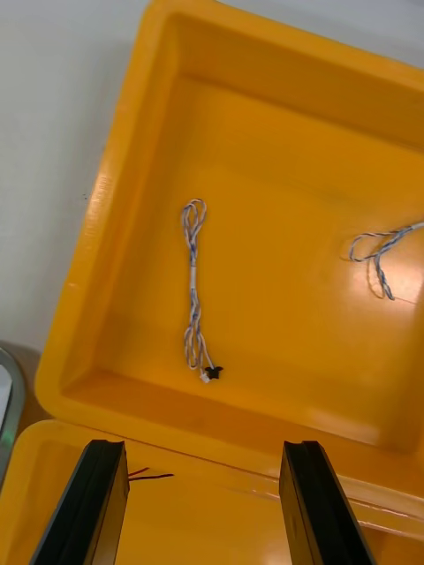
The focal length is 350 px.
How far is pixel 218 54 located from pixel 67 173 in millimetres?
158

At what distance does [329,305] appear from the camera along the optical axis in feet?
1.02

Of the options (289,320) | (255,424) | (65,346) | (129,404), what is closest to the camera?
(65,346)

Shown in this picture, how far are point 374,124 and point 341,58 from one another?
77 mm

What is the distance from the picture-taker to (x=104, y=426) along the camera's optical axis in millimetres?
240

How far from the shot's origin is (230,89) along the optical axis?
0.997 ft

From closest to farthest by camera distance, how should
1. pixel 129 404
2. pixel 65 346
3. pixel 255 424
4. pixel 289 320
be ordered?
1. pixel 65 346
2. pixel 129 404
3. pixel 255 424
4. pixel 289 320

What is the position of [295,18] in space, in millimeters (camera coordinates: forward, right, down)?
(309, 82, -237)

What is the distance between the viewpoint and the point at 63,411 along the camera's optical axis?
238 millimetres

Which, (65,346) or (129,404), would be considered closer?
(65,346)

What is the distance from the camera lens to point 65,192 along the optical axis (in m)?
0.30

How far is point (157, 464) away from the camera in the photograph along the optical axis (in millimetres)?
242

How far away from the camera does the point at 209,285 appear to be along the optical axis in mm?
305

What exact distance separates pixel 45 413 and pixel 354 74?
0.37 metres

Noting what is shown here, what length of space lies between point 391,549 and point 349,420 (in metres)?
0.12

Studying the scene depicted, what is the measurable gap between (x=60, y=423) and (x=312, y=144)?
302 millimetres

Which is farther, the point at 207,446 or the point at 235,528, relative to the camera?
the point at 235,528

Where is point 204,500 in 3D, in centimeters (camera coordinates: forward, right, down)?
(30.6, 0.0, 19.4)

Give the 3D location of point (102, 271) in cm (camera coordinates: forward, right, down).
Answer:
(26.6, -7.8, -0.8)

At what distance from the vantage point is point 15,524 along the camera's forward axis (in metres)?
0.24

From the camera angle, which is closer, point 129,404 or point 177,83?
point 129,404

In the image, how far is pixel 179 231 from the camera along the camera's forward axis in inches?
11.98

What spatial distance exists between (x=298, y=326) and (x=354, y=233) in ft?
0.32
